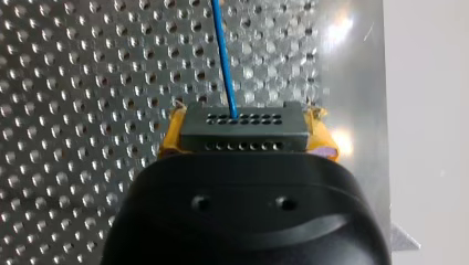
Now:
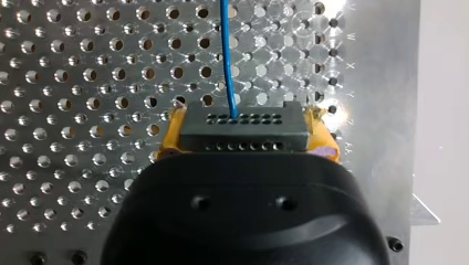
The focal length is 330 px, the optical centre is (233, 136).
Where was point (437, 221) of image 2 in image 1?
[417, 246]
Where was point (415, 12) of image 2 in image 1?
[380, 67]
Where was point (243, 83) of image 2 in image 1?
hidden
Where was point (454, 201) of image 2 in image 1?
[432, 230]
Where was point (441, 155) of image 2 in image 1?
[416, 188]
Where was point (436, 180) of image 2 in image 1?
[413, 211]
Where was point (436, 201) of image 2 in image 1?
[415, 230]
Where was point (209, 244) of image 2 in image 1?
on the gripper
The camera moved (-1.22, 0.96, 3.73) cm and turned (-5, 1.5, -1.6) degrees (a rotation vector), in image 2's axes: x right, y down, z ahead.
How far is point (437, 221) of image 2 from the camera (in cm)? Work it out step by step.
Match in image 1: (417, 246)
Lens distortion: small
With the camera's turn undone = (417, 246) rotated by (5, -1.5, 1.6) degrees = (399, 218)
Parallax in x = 399 - 437 = -38 px
Pixels from centre = 399 - 233 = 166 px
Depth = (focal length * move right - pixels from centre * move ahead) / parallax = (330 * (-1.22) - 166 * 3.73) / (-38) = (-402.6 - 619.18) / (-38) = -1021.78 / (-38) = 26.9 cm
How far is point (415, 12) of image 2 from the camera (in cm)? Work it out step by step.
Match in image 1: (380, 67)
Lens distortion: small
With the camera's turn undone = (380, 67) rotated by (5, -1.5, 1.6) degrees = (375, 41)
Parallax in x = 375 - 415 = -40 px
Pixels from centre = 375 - 233 = 142 px
Depth = (focal length * move right - pixels from centre * move ahead) / parallax = (330 * (-1.22) - 142 * 3.73) / (-40) = (-402.6 - 529.66) / (-40) = -932.26 / (-40) = 23.3 cm
